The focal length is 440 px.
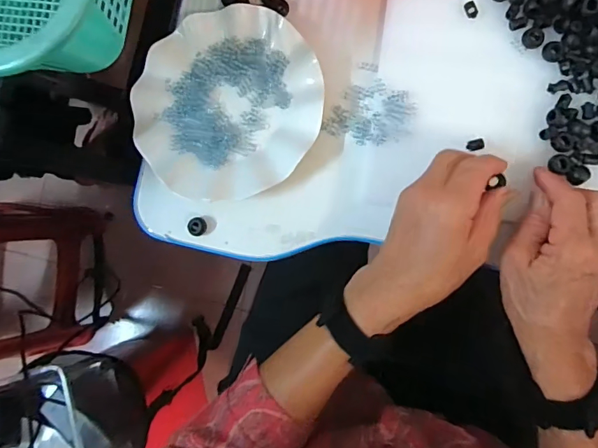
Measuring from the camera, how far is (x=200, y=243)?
1.430 ft

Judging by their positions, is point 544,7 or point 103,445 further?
point 103,445

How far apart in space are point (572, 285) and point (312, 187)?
219 millimetres

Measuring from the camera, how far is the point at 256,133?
16.39 inches

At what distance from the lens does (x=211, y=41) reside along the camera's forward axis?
0.42m

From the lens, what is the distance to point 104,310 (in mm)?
1138

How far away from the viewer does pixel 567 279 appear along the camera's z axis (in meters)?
0.32

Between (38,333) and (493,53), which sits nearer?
(493,53)

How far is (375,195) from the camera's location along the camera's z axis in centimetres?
40.9

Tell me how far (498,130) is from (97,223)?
1045 mm

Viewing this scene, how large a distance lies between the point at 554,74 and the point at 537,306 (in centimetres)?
19.9

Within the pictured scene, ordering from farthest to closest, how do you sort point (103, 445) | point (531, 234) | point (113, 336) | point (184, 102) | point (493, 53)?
point (113, 336), point (103, 445), point (184, 102), point (493, 53), point (531, 234)

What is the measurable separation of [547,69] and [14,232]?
3.241 feet

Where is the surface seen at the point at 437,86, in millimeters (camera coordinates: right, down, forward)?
(126, -126, 390)

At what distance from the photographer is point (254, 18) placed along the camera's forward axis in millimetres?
405

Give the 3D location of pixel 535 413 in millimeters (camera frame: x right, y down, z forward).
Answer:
(236, 186, 461)

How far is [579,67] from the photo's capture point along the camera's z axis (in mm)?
365

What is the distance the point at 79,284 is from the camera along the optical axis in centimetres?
108.5

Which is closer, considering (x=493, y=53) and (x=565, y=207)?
(x=565, y=207)

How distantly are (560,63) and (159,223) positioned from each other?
0.40 metres

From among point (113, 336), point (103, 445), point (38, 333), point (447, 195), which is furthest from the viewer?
point (113, 336)

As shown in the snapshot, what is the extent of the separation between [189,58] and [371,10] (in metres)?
0.18

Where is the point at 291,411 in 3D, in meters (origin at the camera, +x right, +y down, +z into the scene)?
(-0.006, 0.141, 0.354)
